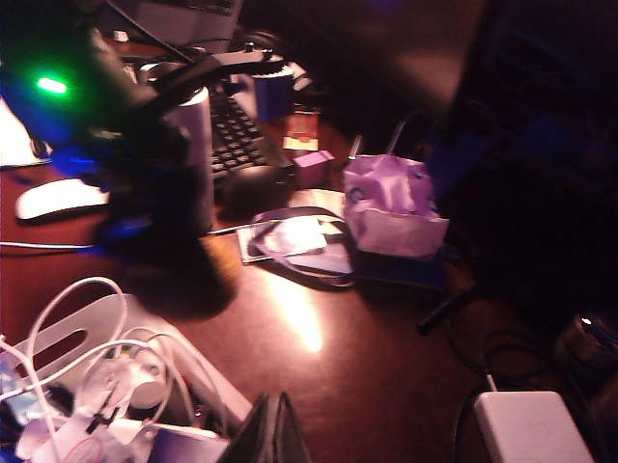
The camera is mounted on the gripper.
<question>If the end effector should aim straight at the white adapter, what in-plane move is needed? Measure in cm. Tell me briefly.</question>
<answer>Needs 19.3 centimetres right and 26.7 centimetres down to point at the white adapter.</answer>
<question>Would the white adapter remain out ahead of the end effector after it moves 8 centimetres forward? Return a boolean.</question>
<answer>true</answer>
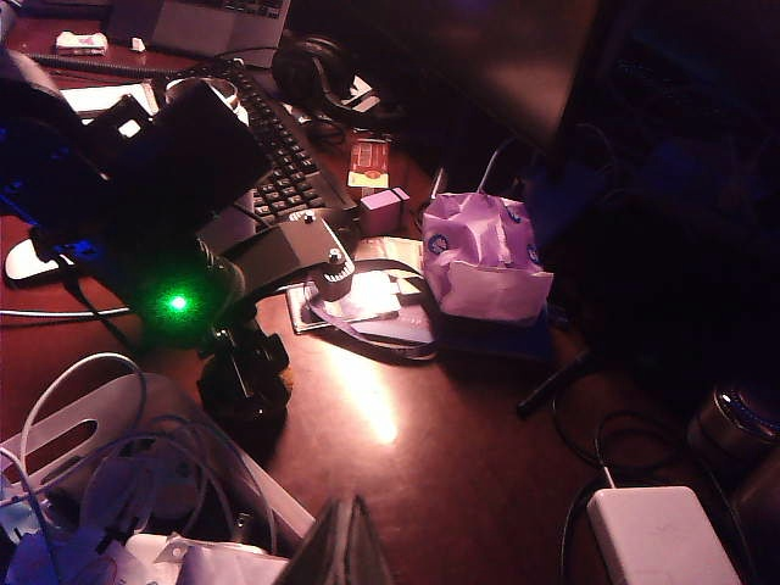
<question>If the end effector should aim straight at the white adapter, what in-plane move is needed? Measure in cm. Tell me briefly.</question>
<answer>Needs 18.6 centimetres right and 26.7 centimetres down to point at the white adapter.</answer>
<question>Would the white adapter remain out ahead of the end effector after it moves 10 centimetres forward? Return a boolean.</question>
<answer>true</answer>
